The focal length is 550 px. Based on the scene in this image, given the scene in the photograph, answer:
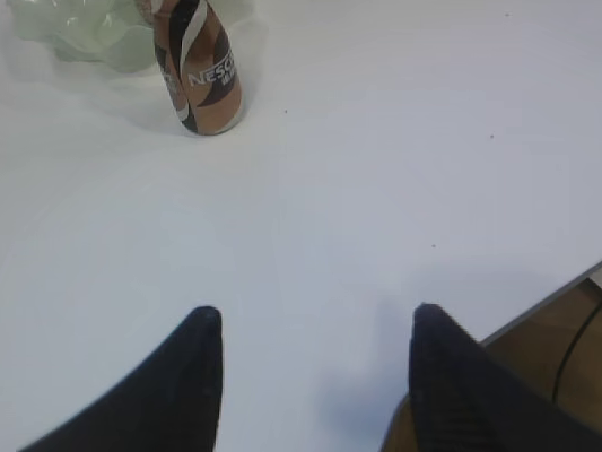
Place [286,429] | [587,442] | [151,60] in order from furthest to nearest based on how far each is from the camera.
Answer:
[151,60], [286,429], [587,442]

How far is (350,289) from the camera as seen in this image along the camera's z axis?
1.246ft

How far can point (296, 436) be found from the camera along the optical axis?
1.083ft

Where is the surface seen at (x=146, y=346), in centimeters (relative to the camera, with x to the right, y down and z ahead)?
(-10.1, 7.8, 36.9)

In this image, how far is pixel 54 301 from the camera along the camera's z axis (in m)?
0.394

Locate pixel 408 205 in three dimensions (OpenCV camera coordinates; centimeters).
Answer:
(8.0, -1.6, 41.5)

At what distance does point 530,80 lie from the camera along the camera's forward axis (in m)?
0.477

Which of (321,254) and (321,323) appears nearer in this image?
(321,323)

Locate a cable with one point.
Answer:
(590, 322)

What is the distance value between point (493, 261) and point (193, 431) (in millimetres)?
323

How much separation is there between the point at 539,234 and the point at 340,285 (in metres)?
0.144

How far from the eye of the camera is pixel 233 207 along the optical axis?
1.402ft

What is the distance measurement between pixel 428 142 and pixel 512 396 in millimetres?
383

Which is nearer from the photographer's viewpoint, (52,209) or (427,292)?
(427,292)

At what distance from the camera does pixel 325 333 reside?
0.364 metres

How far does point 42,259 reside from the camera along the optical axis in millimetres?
415

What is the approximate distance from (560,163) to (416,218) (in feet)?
0.403

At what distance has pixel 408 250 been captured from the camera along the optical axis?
0.393 meters
